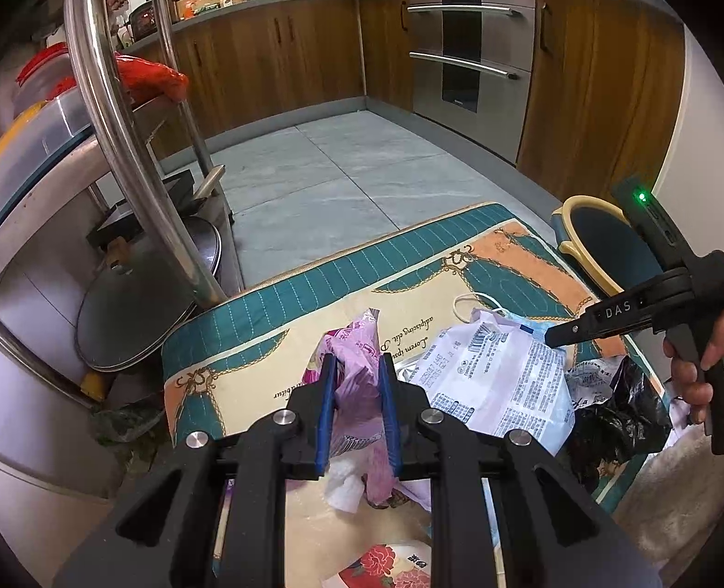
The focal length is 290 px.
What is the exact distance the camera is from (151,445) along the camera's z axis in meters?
0.327

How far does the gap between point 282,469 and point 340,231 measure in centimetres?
70.6

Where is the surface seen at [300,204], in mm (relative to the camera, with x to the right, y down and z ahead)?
(-189, -275, 830)

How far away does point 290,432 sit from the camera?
0.070m

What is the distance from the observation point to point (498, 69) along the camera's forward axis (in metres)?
0.571

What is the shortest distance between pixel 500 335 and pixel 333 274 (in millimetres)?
192

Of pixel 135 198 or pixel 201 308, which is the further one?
pixel 201 308

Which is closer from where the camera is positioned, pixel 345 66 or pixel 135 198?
pixel 135 198

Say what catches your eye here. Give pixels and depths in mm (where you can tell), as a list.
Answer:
- flowered packet (386, 569)
- black bag (613, 421)
- white bag (498, 384): 175 mm
- crumpled pink wrapper (354, 352): 122 mm

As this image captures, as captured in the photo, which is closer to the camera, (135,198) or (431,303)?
(135,198)

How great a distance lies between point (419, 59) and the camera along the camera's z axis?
83.6cm

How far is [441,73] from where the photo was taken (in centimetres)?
79.3

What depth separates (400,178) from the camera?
0.890 meters

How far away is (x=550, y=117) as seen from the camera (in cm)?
52.2

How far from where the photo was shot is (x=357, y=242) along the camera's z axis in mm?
701

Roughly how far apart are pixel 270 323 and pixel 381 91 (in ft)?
4.702

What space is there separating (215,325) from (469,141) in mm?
996

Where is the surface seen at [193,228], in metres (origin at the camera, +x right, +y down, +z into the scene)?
(-0.296, -0.116, 0.430)
